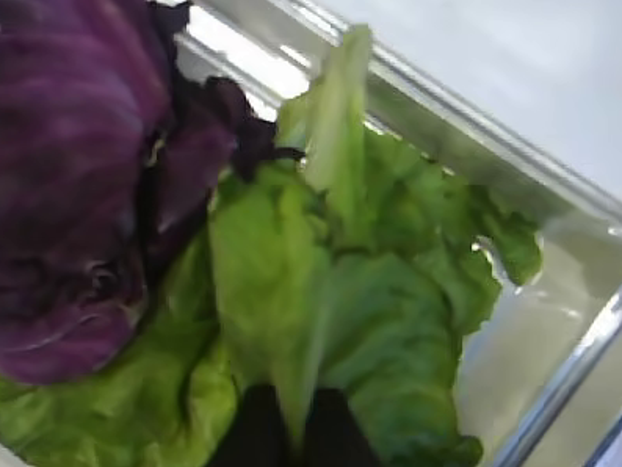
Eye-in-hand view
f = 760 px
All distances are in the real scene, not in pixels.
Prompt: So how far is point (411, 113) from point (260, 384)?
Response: approx. 9.3 centimeters

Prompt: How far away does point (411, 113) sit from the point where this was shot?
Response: approx. 18.4 centimeters

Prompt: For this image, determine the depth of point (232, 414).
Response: approx. 18.1 centimeters

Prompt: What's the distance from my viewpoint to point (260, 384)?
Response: approx. 11.3 centimeters

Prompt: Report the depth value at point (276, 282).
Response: approx. 10.7 centimeters

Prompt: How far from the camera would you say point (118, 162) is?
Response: approx. 16.5 centimeters

